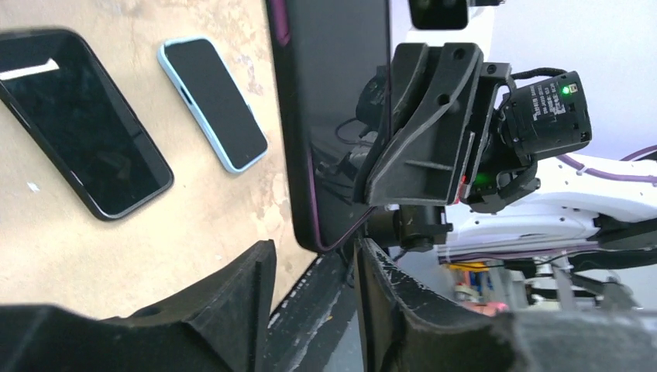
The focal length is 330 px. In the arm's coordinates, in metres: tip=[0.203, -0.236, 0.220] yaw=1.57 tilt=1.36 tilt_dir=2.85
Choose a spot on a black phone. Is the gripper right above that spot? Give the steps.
Black phone: at (62, 97)
Spot straight below the gripper: (316, 245)
Error right in the image ≈ -0.071 m
Error up in the image ≈ 0.128 m
Image right, in the arm's axes = (cos(yaw), sin(yaw)) = (cos(1.57), sin(1.57)) = (0.001, 1.000)
Image up, in the arm's axes = (-sin(yaw), cos(yaw)) = (-1.000, 0.001)
Move = error right × image right + error up × image up = -0.071 × (0.001, 1.000) + 0.128 × (-1.000, 0.001) = (-0.128, -0.071) m
Target = tip + move = (0.203, -0.236) + (-0.128, -0.071) = (0.075, -0.307) m
Distance to move = √((-0.128)² + (-0.071)²) = 0.146 m
Lined up (within 0.02 m)? 0.146 ≥ 0.02, so no
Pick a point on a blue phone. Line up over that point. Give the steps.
Blue phone: at (190, 58)
Spot straight below the gripper: (316, 245)
Error right in the image ≈ 0.017 m (as if seen from straight overhead; perspective puts the point's pixel left of the landing spot)
Error up in the image ≈ 0.231 m
Image right, in the arm's axes = (cos(yaw), sin(yaw)) = (cos(1.57), sin(1.57)) = (0.001, 1.000)
Image up, in the arm's axes = (-sin(yaw), cos(yaw)) = (-1.000, 0.001)
Move = error right × image right + error up × image up = 0.017 × (0.001, 1.000) + 0.231 × (-1.000, 0.001) = (-0.231, 0.017) m
Target = tip + move = (0.203, -0.236) + (-0.231, 0.017) = (-0.028, -0.219) m
Distance to move = √((-0.231)² + 0.017²) = 0.232 m
Lined up already (within 0.02 m)? 0.232 ≥ 0.02, so no
